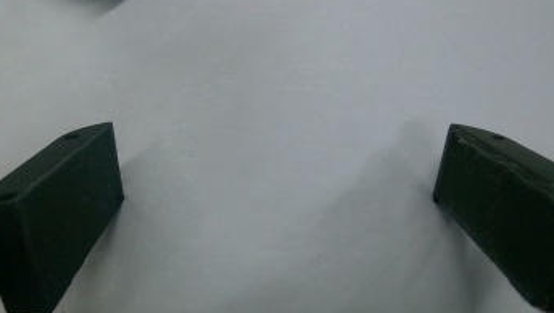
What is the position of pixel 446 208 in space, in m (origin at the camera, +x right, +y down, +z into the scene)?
(0.043, 0.013, 0.092)

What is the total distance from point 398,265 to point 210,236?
0.168 ft

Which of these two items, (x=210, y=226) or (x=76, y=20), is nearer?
(x=210, y=226)

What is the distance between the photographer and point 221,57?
0.388ft

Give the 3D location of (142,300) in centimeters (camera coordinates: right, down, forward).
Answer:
(-3.4, 3.6, 8.7)

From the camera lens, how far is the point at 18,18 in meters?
0.118

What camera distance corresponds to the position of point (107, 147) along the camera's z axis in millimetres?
82

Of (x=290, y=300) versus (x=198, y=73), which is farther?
(x=198, y=73)

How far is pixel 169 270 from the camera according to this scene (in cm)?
9.0

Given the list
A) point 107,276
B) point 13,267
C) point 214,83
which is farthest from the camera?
point 214,83

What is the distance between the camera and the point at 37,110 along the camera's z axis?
0.105 meters

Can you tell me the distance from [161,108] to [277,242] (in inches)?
2.15

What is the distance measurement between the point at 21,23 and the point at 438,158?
0.149 metres

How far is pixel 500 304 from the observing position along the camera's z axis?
3.72 inches

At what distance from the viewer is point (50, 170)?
6.4cm

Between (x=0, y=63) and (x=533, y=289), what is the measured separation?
0.155m

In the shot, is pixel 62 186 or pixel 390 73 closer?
pixel 62 186

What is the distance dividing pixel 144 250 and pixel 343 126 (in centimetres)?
6.9

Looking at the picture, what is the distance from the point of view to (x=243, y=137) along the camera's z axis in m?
0.107

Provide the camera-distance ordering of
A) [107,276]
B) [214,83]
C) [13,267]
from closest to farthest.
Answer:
[13,267] < [107,276] < [214,83]

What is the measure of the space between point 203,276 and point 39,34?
101 millimetres

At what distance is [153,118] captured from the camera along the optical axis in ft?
0.352

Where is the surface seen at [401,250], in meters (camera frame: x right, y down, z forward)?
(0.034, 0.026, 0.098)
